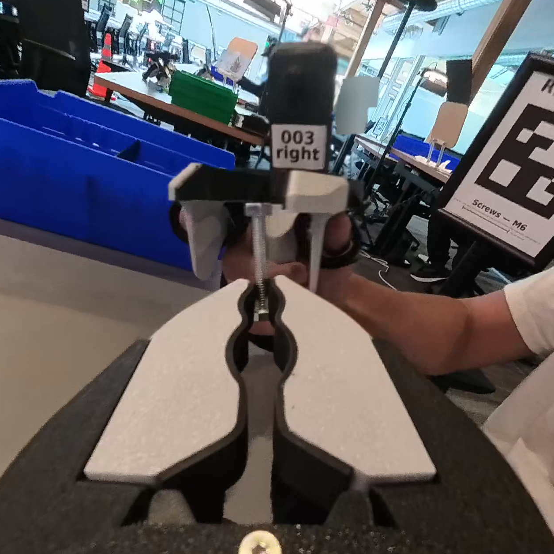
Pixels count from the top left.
**Question:** distance camera the spot at pixel (x=139, y=353)
**Answer:** 0.087 meters

**Question:** Need to know if the spot at pixel (x=16, y=175) is further from the camera than the spot at pixel (x=54, y=118). Answer yes or no.
**Answer:** No

**Question:** In this picture, how far from the camera is the spot at pixel (x=493, y=490)?
**Answer:** 0.059 meters

**Question:** In this image, which is closer: the spot at pixel (x=16, y=170) or the spot at pixel (x=285, y=493)?
**Answer:** The spot at pixel (x=285, y=493)

